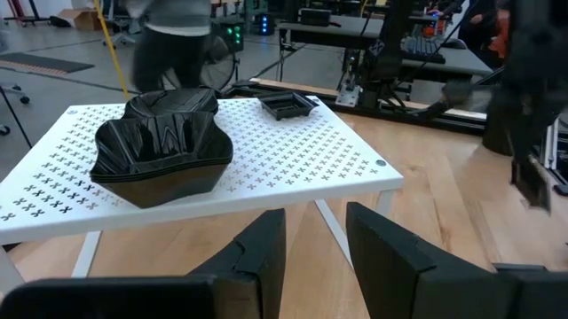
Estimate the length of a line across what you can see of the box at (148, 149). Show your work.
Actual size ~ 8.7 cm
Opposite edges: (93, 165), (221, 130)
Size in the image = sqrt((221 - 93)**2 + (165 - 130)**2) = 133 px
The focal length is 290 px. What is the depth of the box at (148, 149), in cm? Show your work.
Depth = focal length * actual size / size in the image = 290 * 8.7 / 133 = 19.0 cm
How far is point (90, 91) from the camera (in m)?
3.054
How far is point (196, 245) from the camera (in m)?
0.349
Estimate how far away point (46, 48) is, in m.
4.242
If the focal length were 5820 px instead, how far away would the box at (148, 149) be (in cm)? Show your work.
Depth = focal length * actual size / size in the image = 5820 * 8.7 / 133 = 380.7 cm
